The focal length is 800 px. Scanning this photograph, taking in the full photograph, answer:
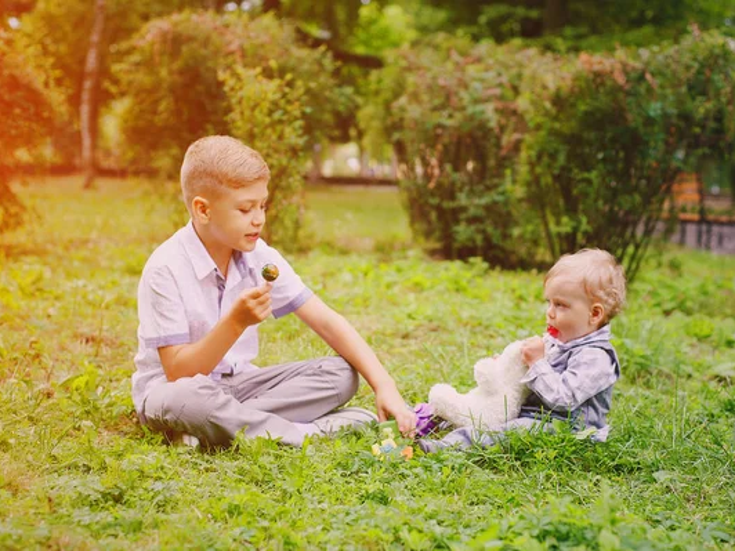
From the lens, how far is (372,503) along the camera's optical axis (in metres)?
2.70

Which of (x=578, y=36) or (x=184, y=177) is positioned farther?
(x=578, y=36)

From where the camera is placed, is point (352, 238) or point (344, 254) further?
point (352, 238)

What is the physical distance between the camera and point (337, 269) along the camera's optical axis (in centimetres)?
800

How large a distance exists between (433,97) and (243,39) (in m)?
2.40

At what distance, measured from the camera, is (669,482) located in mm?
2998

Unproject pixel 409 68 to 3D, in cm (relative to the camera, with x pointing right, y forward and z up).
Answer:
(64, 1205, 314)

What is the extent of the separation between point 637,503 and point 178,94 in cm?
859

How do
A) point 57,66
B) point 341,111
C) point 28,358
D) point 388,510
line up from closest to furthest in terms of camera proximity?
1. point 388,510
2. point 28,358
3. point 341,111
4. point 57,66

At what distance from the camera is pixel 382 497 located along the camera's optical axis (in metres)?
2.79

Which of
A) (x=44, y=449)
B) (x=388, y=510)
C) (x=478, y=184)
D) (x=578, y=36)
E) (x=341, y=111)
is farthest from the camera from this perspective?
(x=578, y=36)

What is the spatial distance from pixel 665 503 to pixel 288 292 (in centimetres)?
181

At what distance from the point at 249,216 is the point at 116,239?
765 cm

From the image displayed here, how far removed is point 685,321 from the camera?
6616 millimetres

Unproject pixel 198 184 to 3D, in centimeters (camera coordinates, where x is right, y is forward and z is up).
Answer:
(-70, 331, 38)

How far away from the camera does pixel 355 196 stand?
2813cm

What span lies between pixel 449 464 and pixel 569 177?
571cm

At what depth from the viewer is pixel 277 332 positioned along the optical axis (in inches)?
212

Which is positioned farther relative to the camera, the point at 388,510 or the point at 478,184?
the point at 478,184

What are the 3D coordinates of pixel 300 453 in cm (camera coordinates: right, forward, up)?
(-26, 312, -70)

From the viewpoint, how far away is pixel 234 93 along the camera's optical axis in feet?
28.9

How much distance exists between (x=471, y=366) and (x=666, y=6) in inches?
777

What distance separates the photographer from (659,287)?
824cm
